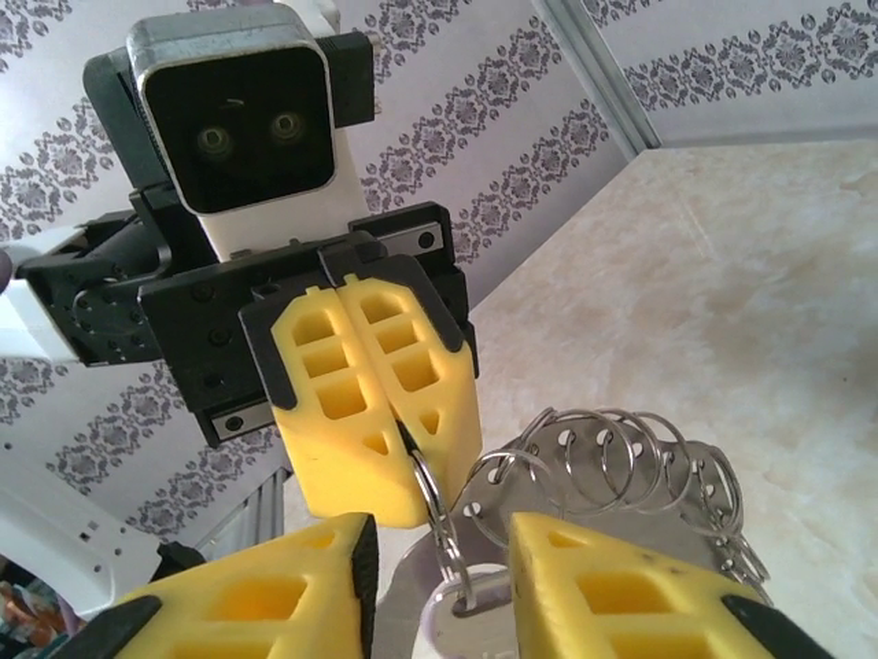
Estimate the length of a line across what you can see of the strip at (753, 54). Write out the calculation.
Physical span ≈ 6.6 cm
Edge pixels: (750, 32), (759, 93)
Apparent span = √((759 - 750)² + (93 - 32)²) = 62 px
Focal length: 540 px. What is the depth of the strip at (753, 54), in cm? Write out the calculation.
Depth = focal length · physical span / apparent span = 540 · 6.6 / 62 = 57.5 cm
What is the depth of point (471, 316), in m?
0.75
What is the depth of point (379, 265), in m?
0.15
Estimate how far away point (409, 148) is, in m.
0.73
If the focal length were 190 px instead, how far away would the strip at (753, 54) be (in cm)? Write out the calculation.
Depth = focal length · physical span / apparent span = 190 · 6.6 / 62 = 20.2 cm
